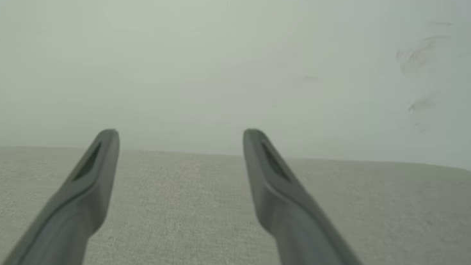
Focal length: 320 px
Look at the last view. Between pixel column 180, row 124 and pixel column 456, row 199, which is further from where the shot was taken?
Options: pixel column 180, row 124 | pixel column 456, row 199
pixel column 180, row 124
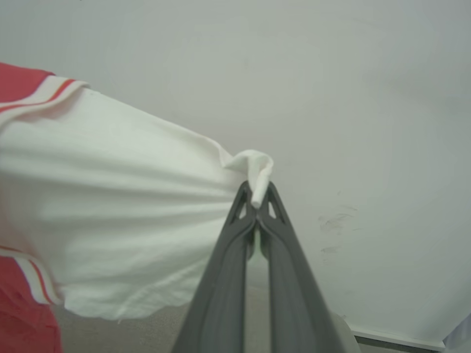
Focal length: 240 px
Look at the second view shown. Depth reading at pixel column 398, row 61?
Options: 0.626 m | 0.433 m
0.433 m
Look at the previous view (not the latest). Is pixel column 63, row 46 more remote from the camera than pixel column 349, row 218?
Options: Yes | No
Yes
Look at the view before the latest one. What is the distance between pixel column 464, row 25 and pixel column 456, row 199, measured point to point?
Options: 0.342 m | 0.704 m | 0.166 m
0.342 m
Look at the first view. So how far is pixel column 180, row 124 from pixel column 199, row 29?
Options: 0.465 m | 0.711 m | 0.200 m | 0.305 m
0.200 m
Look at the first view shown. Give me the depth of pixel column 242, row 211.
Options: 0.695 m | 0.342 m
0.342 m
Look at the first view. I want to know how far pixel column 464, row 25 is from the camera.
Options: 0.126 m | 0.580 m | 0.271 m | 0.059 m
0.580 m
